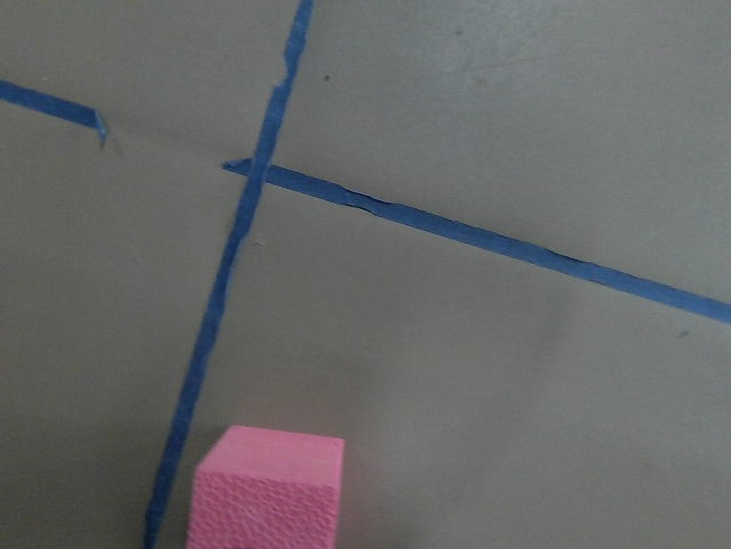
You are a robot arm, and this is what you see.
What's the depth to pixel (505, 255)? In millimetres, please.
282 mm

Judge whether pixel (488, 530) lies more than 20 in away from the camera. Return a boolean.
false

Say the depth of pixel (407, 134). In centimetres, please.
28.1 cm

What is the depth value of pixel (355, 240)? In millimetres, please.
281 mm

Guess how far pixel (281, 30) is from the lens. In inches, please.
11.0 in

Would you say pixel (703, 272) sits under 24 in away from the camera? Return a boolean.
true

